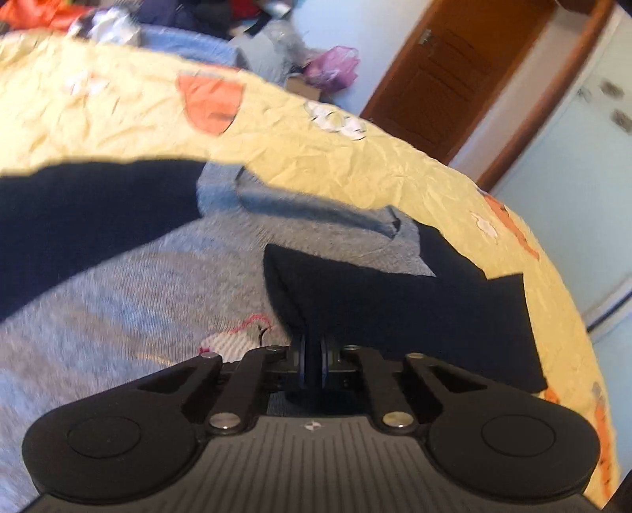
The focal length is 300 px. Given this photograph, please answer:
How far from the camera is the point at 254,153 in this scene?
26.2 cm

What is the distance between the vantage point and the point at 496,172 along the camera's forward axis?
1118mm

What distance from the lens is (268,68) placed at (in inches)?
49.44

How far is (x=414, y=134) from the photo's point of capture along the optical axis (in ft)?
6.84

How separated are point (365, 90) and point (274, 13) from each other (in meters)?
0.94

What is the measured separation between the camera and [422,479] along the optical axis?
4.0 cm

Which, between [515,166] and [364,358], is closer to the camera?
[364,358]

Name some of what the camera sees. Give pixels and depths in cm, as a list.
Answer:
- small grey sweater (119, 308): 12.5 cm
- brown door (446, 78): 171.9 cm
- yellow bedspread (316, 158): 30.2 cm

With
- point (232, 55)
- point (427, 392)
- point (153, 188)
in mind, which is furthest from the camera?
point (232, 55)

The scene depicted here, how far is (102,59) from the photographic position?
0.847ft

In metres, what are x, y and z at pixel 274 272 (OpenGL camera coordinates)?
(-0.023, -0.006, -0.185)

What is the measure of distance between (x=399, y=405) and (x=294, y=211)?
0.597 ft

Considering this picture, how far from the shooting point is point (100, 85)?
0.22 m

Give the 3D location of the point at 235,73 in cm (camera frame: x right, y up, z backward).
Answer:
(-11.9, 29.7, -38.2)

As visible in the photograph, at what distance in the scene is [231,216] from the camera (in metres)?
0.20

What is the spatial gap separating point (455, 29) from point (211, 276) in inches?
92.07

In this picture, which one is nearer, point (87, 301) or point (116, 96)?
point (87, 301)

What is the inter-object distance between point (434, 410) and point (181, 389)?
0.220 ft
